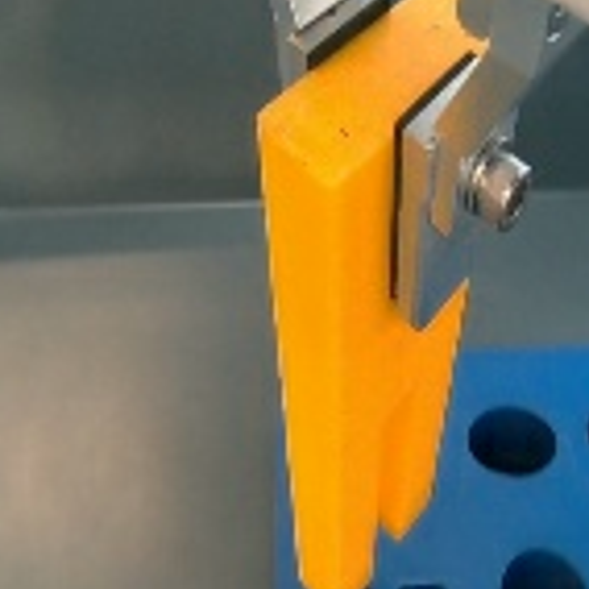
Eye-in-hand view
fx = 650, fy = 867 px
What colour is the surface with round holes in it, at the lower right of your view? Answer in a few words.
Blue
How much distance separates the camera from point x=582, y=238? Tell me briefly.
17.9 inches.
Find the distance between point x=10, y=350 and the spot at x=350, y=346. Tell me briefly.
The distance is about 13.6 inches.
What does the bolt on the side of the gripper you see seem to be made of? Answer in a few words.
Shiny metal
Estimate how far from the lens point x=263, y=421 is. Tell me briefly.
Somewhere near 15.4 inches.
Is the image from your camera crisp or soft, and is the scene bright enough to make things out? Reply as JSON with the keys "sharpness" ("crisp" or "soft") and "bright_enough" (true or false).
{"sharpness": "soft", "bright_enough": true}
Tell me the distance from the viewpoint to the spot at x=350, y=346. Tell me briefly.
It's about 5.5 inches away.
